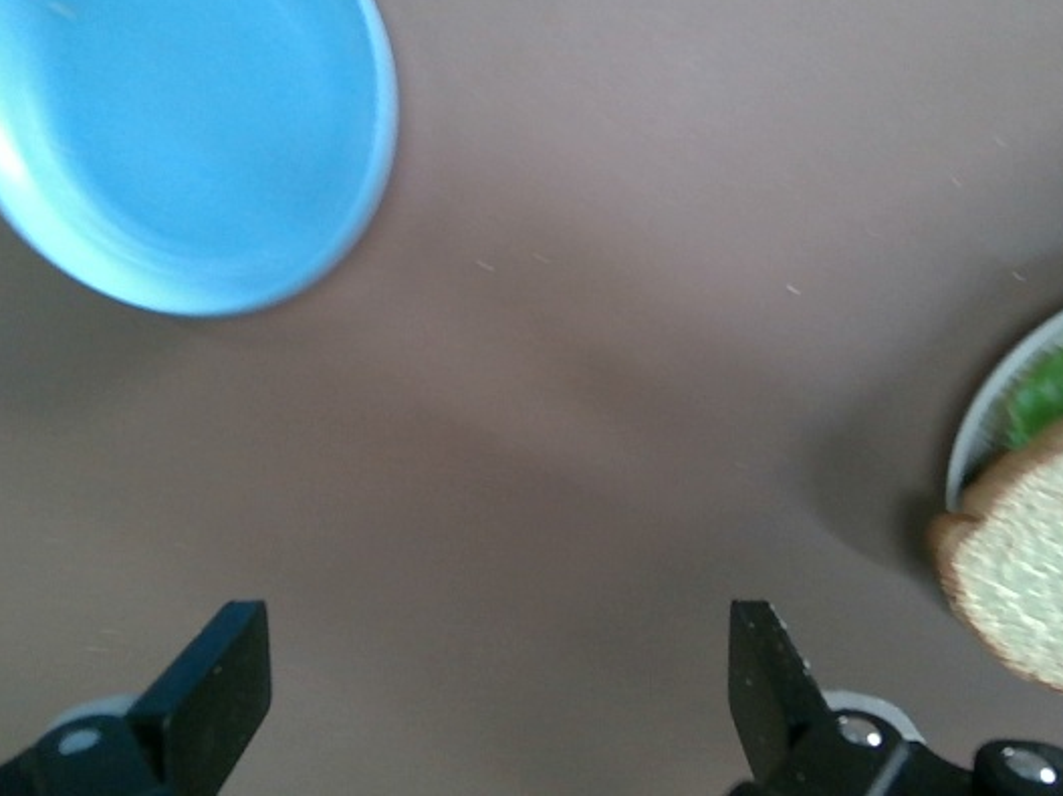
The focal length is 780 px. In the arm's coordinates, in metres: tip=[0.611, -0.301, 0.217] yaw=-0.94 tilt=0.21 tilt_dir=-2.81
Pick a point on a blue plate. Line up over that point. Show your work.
Blue plate: at (170, 79)
Spot straight below the gripper: (558, 317)
Gap right in the picture: about -0.177 m
Gap up in the picture: about 0.116 m
Picture right, in the arm's axes = (cos(yaw), sin(yaw)) = (cos(-0.94), sin(-0.94)) = (0.590, -0.808)
Picture up, in the arm's axes = (-sin(yaw), cos(yaw)) = (0.808, 0.590)
Move = gap right * picture right + gap up * picture up = -0.177 * (0.590, -0.808) + 0.116 * (0.808, 0.590) = (-0.011, 0.211) m
Goal = tip + move = (0.611, -0.301) + (-0.011, 0.211) = (0.600, -0.090) m
Length of the move = sqrt((-0.011)^2 + 0.211^2) = 0.211 m
Already lined up (within 0.02 m)? 0.211 >= 0.02, so no
